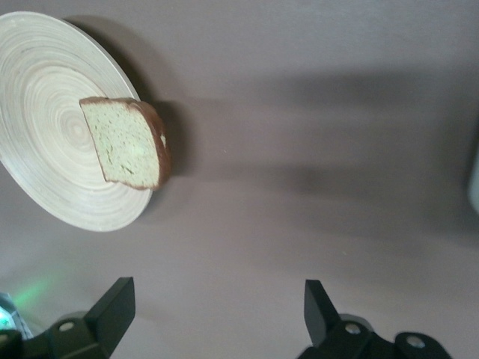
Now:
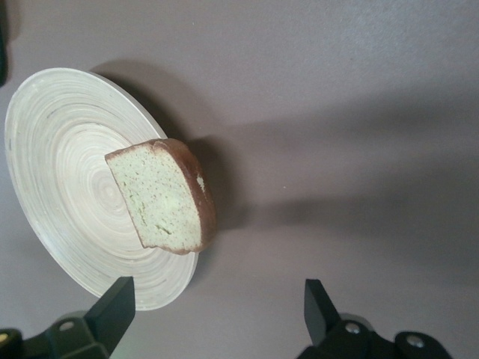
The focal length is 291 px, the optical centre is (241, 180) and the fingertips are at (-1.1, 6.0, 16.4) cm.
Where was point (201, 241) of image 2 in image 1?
[158, 182]
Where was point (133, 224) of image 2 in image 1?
[98, 161]
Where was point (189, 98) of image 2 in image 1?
[160, 67]
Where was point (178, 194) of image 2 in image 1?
[144, 145]
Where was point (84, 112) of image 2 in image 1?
[62, 57]
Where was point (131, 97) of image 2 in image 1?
[111, 58]
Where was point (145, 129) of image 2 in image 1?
[121, 87]
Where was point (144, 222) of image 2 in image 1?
[110, 161]
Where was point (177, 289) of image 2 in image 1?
[130, 216]
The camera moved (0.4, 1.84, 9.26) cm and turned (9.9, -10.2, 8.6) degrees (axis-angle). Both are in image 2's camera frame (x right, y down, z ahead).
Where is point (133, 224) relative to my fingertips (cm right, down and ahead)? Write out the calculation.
Same point in image 1: (98, 161)
Lens distortion: small
Without the rotation = (98, 161) rotated by (-9.9, 10.2, -8.6) degrees = (159, 228)
Shift in x = 159 - 133 = 26 px
Pixels from centre = 159 - 241 = -82 px
Depth = (focal length × move right - pixels from centre × move ahead) / shift = (291 × 0.4 - (-82) × 9.26) / 26 = (116.4 - (-759.32)) / 26 = 875.72 / 26 = 33.7 cm
Right of the camera = (x - centre x) × depth / focal length = (133 - 241) × 33.7 / 291 = -12.5 cm
Down from the camera = (y - centre y) × depth / focal length = (224 - 180) × 33.7 / 291 = 5.1 cm
Offset = (right, down, depth) - fingertips = (-12.5, 5.1, 33.7) - (-1.1, 6.0, 16.4) = (-11.4, -0.9, 17.3) cm
Between the fingers? no
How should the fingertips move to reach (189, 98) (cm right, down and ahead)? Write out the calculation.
Same point in image 1: (160, 67)
Lens distortion: small
Without the rotation = (160, 67) rotated by (-9.9, 10.2, -8.6) degrees = (205, 133)
Shift in y = 133 - 98 = 35 px
Pixels from centre = 133 - 180 = -47 px
Depth = (focal length × move down - pixels from centre × move ahead) / shift = (291 × 1.84 - (-47) × 9.26) / 35 = (535.44 - (-435.22)) / 35 = 970.66 / 35 = 27.7 cm
Right of the camera = (x - centre x) × depth / focal length = (189 - 241) × 27.7 / 291 = -4.9 cm
Down from the camera = (y - centre y) × depth / focal length = (98 - 180) × 27.7 / 291 = -7.8 cm
Offset = (right, down, depth) - fingertips = (-4.9, -7.8, 27.7) - (-1.1, 6.0, 16.4) = (-3.8, -13.8, 11.3) cm
Between the fingers? no
